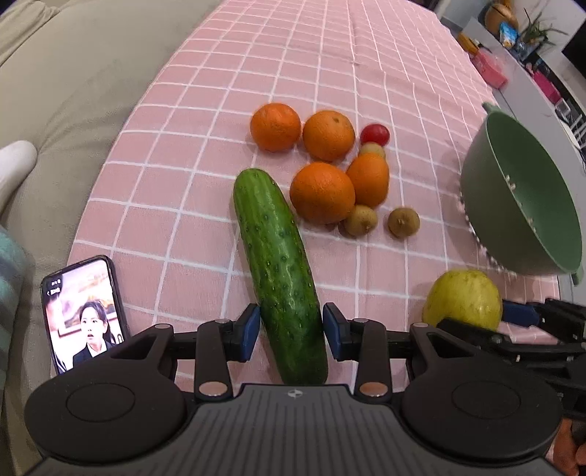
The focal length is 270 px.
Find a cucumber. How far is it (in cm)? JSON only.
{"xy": [273, 245], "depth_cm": 15.2}
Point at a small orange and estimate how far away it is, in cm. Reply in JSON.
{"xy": [275, 126], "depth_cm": 20.1}
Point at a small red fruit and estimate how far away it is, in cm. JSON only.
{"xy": [375, 133], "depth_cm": 23.0}
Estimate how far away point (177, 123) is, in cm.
22.2
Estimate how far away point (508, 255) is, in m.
0.20
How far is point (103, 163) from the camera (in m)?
0.20
